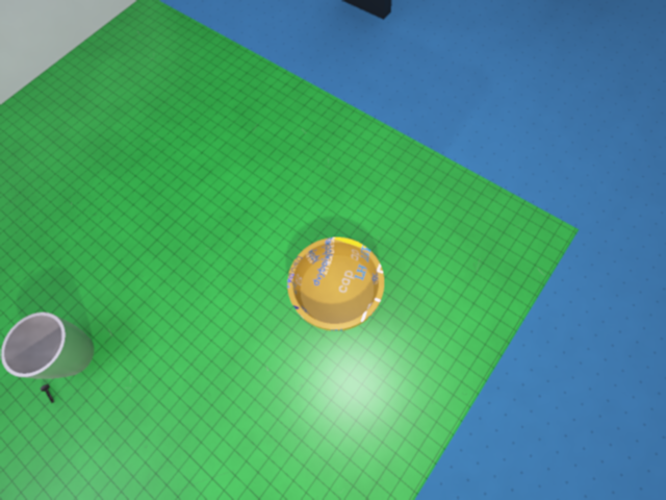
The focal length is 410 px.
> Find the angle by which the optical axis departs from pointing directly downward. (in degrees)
24
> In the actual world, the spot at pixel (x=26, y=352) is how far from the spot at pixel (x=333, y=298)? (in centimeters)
28.1
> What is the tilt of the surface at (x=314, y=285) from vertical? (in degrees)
90
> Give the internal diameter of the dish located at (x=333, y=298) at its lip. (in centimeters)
8.0
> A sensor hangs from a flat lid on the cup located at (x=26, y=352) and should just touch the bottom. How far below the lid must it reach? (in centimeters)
5.0
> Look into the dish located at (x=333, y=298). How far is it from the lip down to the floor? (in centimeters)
2.3
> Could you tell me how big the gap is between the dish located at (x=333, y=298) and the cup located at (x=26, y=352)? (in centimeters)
19.1
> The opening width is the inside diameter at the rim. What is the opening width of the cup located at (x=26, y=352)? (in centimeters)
4.9
